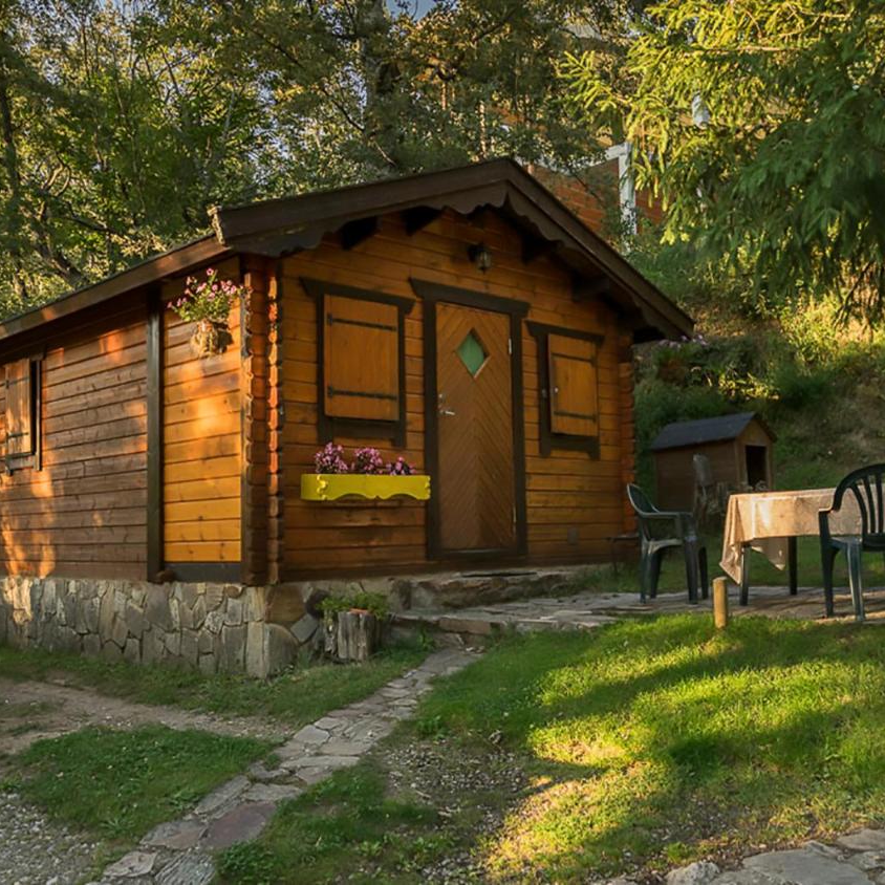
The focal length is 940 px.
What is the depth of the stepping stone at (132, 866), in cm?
368.9
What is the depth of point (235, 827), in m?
3.879
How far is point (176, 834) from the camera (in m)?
3.900
